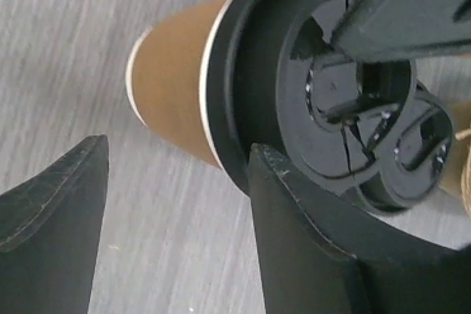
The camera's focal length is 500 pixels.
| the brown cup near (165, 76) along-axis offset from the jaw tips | 40 millimetres |
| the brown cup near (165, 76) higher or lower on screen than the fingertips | higher |
